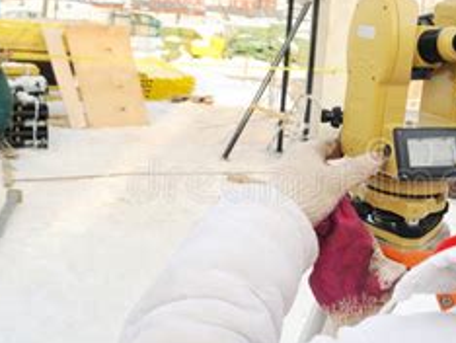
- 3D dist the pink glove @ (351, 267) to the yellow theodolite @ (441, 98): 29 cm
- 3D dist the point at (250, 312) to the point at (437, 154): 32 cm
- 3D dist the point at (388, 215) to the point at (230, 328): 33 cm
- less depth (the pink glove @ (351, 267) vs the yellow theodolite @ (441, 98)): the pink glove
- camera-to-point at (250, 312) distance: 85 cm
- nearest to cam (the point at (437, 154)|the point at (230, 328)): the point at (230, 328)
